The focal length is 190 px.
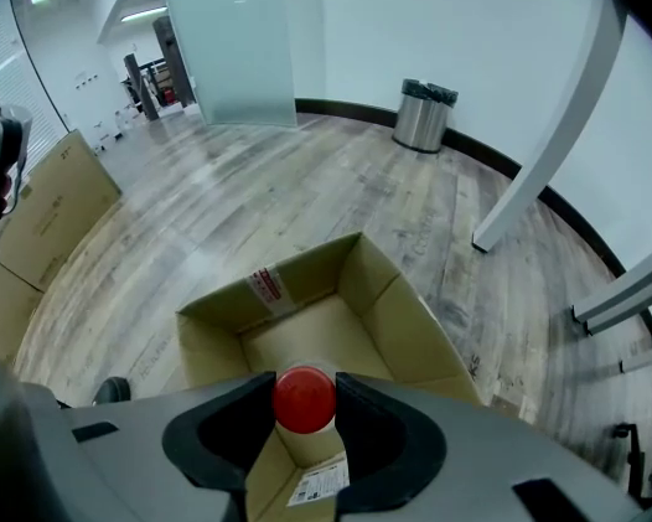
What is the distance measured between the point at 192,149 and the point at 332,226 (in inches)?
40.85

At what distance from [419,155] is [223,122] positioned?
128.0cm

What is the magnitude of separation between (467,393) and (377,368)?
158mm

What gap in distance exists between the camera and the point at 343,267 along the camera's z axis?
314mm

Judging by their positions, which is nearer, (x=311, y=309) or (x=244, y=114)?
(x=311, y=309)

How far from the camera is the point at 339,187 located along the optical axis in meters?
0.590

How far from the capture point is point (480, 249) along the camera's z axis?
0.464 meters

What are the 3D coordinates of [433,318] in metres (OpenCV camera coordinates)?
(0.126, 0.064, 0.199)

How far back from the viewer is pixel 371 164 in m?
0.682

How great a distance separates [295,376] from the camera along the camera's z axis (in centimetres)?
8.6

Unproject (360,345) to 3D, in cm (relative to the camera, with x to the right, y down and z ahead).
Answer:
(6.3, 15.1, 31.7)

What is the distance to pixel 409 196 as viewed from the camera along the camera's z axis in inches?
22.70

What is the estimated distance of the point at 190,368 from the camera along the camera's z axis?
163mm

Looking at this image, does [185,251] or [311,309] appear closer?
[311,309]

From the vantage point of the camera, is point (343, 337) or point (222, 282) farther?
point (222, 282)

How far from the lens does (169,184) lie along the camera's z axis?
2.184 ft

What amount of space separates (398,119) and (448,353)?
3.224 ft

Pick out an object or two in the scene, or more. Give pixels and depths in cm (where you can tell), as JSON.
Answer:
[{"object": "steel bin", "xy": [425, 114]}, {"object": "red cap", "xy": [304, 402], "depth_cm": 7.8}]
